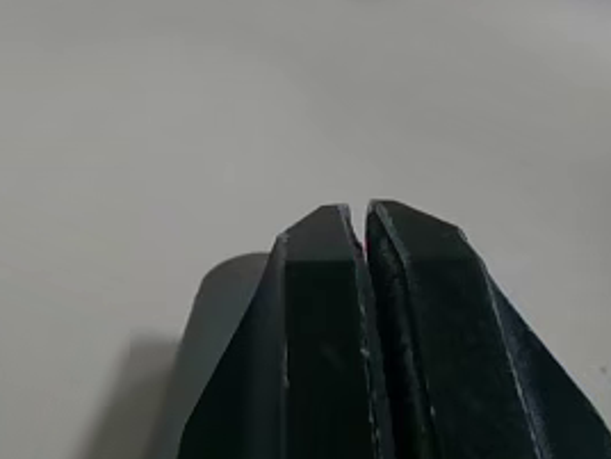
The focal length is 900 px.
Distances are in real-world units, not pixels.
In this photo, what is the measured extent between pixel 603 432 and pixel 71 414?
143mm

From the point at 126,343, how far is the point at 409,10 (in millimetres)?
168

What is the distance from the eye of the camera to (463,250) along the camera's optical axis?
7.9 cm

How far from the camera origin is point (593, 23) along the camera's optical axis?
0.320 m

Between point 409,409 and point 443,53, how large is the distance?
0.244 meters

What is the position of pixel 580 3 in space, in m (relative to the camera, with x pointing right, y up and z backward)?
(0.101, 0.083, -0.329)

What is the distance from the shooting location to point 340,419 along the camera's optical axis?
0.065 meters

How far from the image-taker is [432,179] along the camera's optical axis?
0.252m

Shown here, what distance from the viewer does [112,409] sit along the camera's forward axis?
0.628 ft

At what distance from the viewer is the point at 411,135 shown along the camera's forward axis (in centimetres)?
26.5

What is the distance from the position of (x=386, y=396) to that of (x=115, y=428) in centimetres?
13.1

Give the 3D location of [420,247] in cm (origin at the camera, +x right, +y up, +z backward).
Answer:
(1.0, -0.1, -7.9)

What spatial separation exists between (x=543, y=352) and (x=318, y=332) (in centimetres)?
1.8

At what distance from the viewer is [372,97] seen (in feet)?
0.902

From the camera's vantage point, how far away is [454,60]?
29.4cm

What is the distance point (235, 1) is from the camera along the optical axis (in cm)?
30.3

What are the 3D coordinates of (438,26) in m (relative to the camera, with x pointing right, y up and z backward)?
(0.046, 0.070, -0.307)
